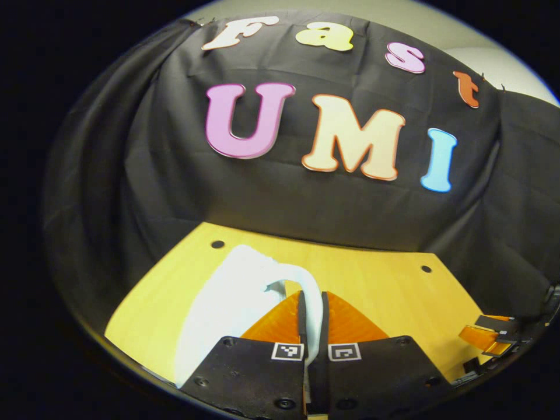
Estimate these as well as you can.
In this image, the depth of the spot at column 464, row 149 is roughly 43 cm.
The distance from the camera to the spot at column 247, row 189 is 68 cm.
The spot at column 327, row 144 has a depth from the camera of 55 cm.
